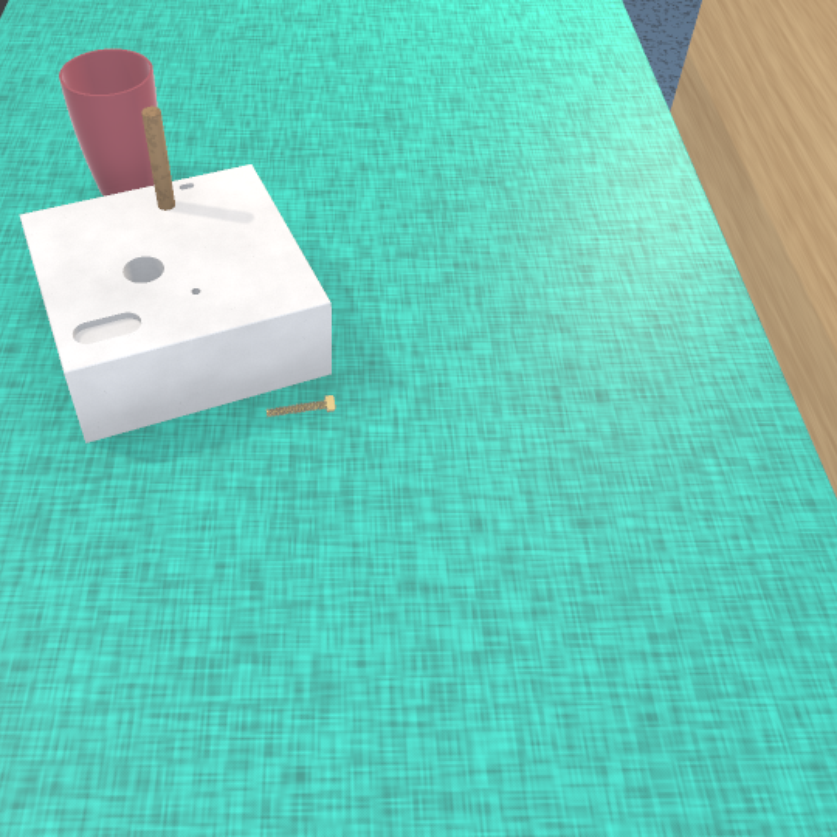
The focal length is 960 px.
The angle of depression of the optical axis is 49 deg.
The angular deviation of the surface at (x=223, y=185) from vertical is 90 deg.
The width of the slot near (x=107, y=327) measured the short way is 0.016 meters.
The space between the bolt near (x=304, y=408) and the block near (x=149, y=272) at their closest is 0.015 meters.
